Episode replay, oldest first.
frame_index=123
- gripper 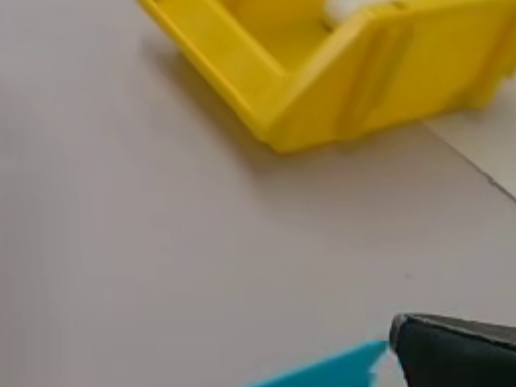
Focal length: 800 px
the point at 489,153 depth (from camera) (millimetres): 414
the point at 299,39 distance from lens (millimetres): 451
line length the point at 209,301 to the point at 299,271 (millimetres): 42
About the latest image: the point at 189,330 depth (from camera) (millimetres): 286
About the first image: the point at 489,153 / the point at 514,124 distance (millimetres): 34
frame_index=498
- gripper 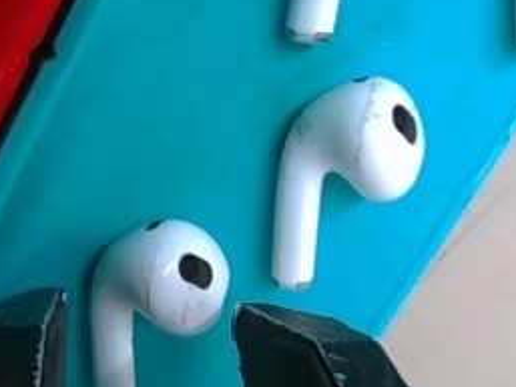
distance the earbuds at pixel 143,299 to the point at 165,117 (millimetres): 24
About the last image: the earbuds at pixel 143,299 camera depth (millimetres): 100
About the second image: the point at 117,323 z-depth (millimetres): 104
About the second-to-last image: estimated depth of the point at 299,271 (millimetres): 322
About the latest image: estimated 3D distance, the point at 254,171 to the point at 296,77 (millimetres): 14
